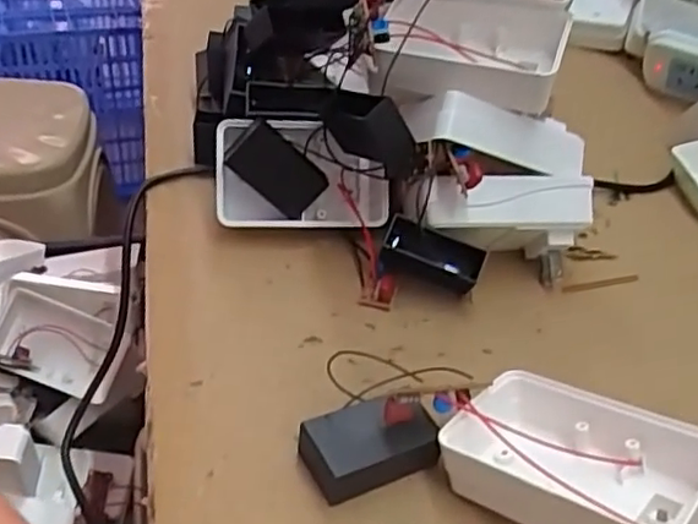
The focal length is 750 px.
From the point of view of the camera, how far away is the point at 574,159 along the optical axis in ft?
1.226

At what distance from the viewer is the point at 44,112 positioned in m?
1.085

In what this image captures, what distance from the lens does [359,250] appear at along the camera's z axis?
404 millimetres

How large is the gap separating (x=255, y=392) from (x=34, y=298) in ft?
0.940

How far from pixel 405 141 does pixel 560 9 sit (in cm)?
10.0

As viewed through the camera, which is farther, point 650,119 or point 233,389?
point 650,119

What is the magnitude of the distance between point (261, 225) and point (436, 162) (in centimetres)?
10.0

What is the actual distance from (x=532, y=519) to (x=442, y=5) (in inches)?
10.03

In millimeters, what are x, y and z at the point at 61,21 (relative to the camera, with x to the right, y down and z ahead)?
(-594, -497, 1546)

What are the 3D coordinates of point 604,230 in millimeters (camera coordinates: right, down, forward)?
(152, -19, 446)

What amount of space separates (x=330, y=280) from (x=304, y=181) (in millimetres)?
56

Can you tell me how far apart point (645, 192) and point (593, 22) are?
0.779 ft

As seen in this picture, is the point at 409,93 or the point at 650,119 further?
the point at 650,119

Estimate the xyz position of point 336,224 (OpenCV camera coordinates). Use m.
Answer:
(-0.007, -0.020, 0.396)

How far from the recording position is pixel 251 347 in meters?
0.342

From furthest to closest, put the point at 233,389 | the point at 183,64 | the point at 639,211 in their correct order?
the point at 183,64, the point at 639,211, the point at 233,389

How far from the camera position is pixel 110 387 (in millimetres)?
547

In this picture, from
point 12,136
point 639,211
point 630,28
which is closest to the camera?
point 639,211

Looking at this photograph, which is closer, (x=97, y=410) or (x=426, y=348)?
(x=426, y=348)

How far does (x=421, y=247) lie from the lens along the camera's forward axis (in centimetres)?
36.3

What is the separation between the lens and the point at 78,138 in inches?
41.65

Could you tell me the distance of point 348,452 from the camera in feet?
0.908

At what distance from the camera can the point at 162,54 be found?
83.3 cm
